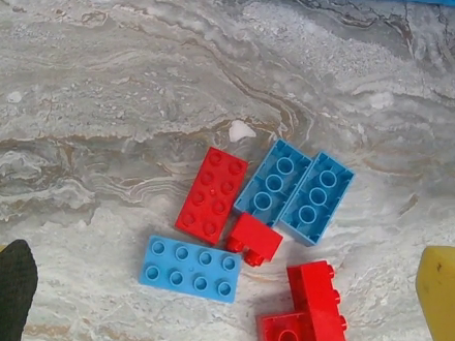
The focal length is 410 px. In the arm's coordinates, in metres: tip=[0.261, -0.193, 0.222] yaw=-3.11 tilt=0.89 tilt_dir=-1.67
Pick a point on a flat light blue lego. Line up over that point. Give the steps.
Flat light blue lego: pixel (189, 268)
Going straight down, the gripper lands at: (178, 290)
Error right in the picture ≈ 0.007 m
Error up in the picture ≈ 0.015 m
Picture right, in the arm's axes = (cos(yaw), sin(yaw)) = (cos(-3.11), sin(-3.11)) = (-1.000, -0.032)
Picture up, in the arm's axes = (-sin(yaw), cos(yaw)) = (0.032, -1.000)
Move = error right × picture right + error up × picture up = 0.007 × (-1.000, -0.032) + 0.015 × (0.032, -1.000) = (-0.007, -0.015) m
Goal = tip + move = (0.261, -0.193) + (-0.007, -0.015) = (0.254, -0.208) m
Distance to move = √((-0.007)² + (-0.015)²) = 0.017 m
Lined up before the move (within 0.02 m)? 0.017 < 0.02, so yes
